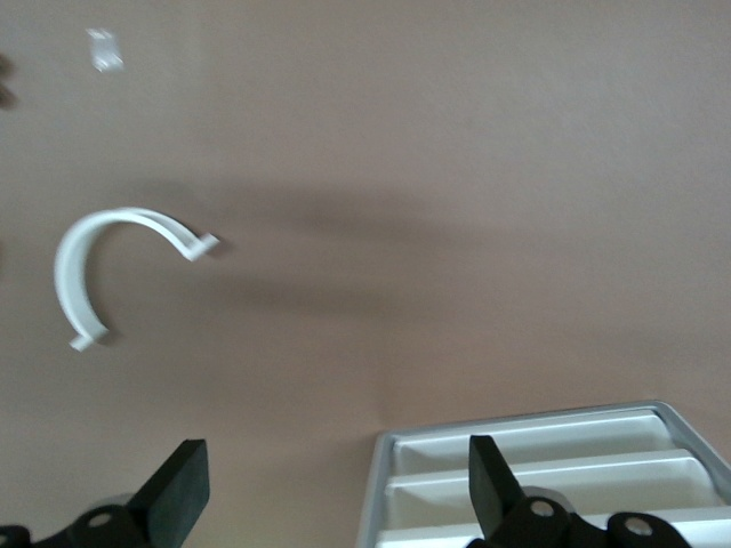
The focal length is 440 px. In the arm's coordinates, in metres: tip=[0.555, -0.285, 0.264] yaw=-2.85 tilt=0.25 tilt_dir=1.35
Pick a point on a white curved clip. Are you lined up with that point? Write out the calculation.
White curved clip: pixel (74, 246)
Going straight down, the gripper lands at: (392, 259)
Offset right in the image: about -0.311 m
Offset up in the image: about 0.016 m
Image right, in the arm's axes = (cos(yaw), sin(yaw)) = (cos(-2.85), sin(-2.85)) = (-0.958, -0.287)
Image up, in the arm's axes = (-sin(yaw), cos(yaw)) = (0.287, -0.958)
Move = offset right * image right + offset up * image up = -0.311 * (-0.958, -0.287) + 0.016 * (0.287, -0.958) = (0.303, 0.074) m
Goal = tip + move = (0.555, -0.285) + (0.303, 0.074) = (0.858, -0.211) m
Length of the move = sqrt(0.303^2 + 0.074^2) = 0.312 m
Lined up (within 0.02 m)? 0.312 >= 0.02, so no
